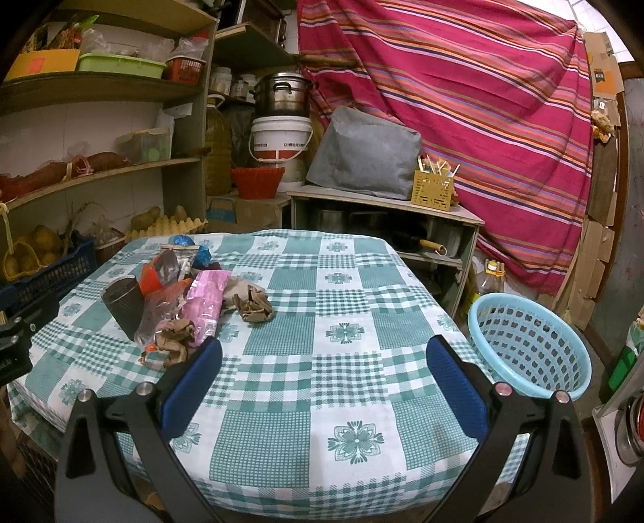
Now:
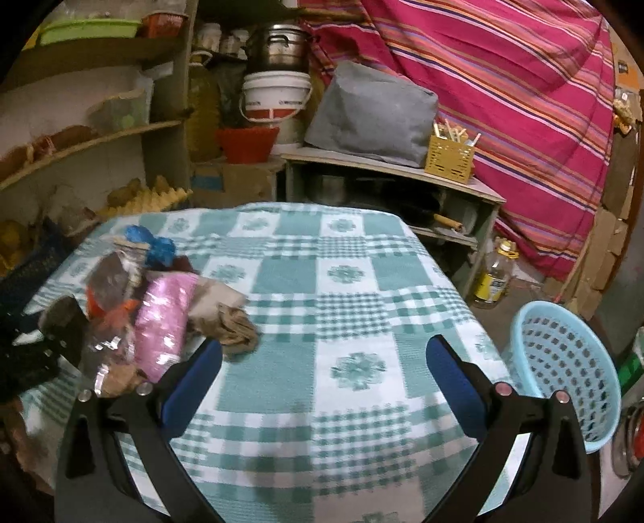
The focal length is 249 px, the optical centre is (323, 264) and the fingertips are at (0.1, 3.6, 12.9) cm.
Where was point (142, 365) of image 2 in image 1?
[192, 322]
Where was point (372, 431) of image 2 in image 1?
[354, 367]
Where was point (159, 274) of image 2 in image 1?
[200, 271]
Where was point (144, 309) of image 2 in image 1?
[192, 288]
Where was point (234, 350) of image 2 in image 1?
[256, 319]
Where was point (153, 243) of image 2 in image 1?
[196, 248]
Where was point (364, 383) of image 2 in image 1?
[349, 340]
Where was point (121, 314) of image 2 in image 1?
[176, 289]
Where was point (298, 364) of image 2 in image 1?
[302, 328]
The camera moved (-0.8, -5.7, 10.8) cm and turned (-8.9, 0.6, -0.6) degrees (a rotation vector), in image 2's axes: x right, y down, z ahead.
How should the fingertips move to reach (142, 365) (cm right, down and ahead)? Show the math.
Same point in image 1: (192, 322)
Lens distortion: too large to triangulate
Estimated depth ≈ 16.4 cm
Right of the camera ≈ -16.1 cm
Down from the camera ≈ 9.1 cm
Offset = (right, down, depth) - fingertips = (-16.1, 9.1, 16.4) - (0.1, 3.6, 12.9) = (-16.2, 5.5, 3.5) cm
Is that point where the fingertips would close? no
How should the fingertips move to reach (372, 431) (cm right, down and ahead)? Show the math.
Same point in image 1: (354, 367)
Lens distortion: too large to triangulate
Estimated depth ≈ 15.7 cm
Right of the camera ≈ 3.8 cm
Down from the camera ≈ 12.9 cm
Offset = (right, down, depth) - fingertips = (3.8, 12.9, 15.7) - (0.1, 3.6, 12.9) = (3.7, 9.3, 2.8) cm
Is that point where the fingertips would close? no
